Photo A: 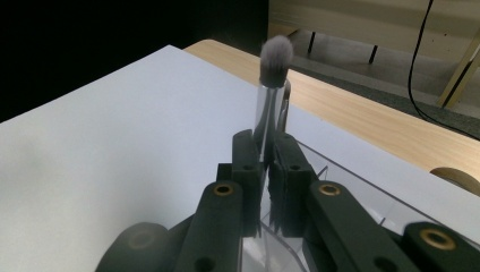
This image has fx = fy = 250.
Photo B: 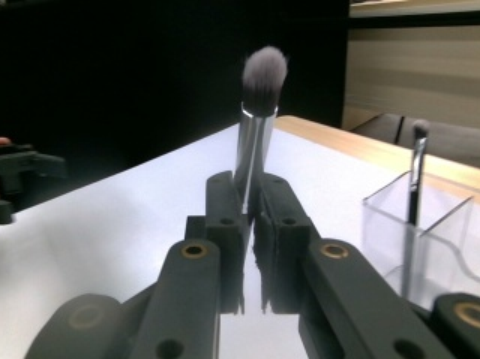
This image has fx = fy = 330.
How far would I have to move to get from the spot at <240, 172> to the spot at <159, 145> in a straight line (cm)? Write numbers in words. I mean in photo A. twenty-seven centimetres
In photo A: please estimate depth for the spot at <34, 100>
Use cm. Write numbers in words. sixty-eight centimetres
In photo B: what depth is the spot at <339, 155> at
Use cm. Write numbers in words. fifty centimetres
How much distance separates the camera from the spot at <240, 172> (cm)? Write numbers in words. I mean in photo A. eight centimetres
